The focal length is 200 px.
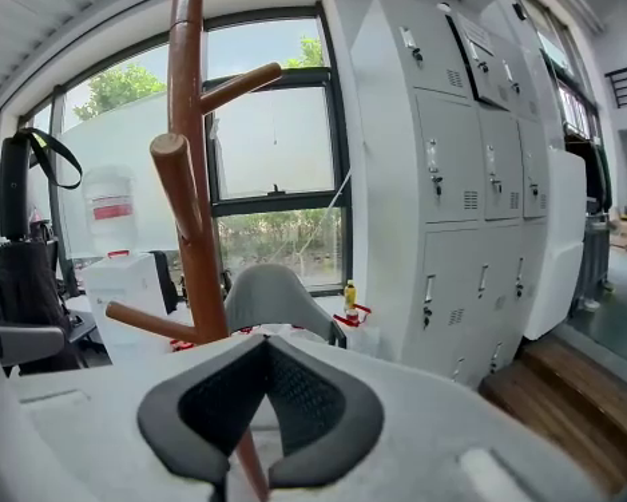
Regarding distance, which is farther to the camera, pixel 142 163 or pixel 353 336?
pixel 142 163

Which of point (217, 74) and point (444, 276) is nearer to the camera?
point (444, 276)

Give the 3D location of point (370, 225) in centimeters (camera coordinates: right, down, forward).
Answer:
(28.4, -12.2, 100.3)

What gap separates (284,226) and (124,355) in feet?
3.969

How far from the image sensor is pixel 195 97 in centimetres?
12.2

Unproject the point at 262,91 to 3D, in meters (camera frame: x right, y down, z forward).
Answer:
(-0.286, -1.037, 1.073)

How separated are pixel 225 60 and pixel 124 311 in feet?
5.528

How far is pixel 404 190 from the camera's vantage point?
2.248ft

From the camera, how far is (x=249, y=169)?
46.70 inches

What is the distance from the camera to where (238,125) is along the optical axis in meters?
1.104

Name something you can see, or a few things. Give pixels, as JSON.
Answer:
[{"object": "umbrella", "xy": [20, 240]}]

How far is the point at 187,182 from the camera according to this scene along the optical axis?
87 mm

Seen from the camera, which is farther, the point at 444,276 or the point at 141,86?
the point at 141,86

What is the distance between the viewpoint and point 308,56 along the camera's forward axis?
1.076 metres

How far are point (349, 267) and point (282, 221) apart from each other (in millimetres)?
530

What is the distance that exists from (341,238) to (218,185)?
0.886 m

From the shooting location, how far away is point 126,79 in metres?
0.864

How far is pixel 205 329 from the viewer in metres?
0.160
